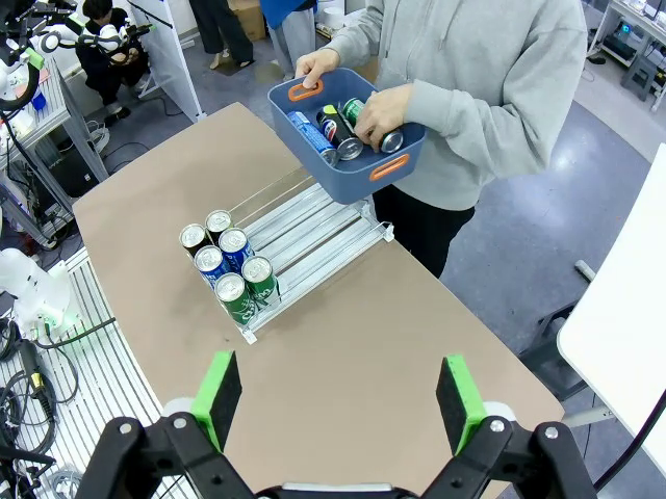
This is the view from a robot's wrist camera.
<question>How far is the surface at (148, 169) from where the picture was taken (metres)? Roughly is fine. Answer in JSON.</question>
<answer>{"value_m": 0.94}</answer>
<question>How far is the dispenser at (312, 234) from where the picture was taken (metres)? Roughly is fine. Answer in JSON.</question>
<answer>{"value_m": 0.81}</answer>
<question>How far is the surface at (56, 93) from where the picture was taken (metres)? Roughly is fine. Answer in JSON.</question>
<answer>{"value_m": 1.45}</answer>
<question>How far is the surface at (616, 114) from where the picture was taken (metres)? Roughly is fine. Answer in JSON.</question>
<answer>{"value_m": 2.51}</answer>
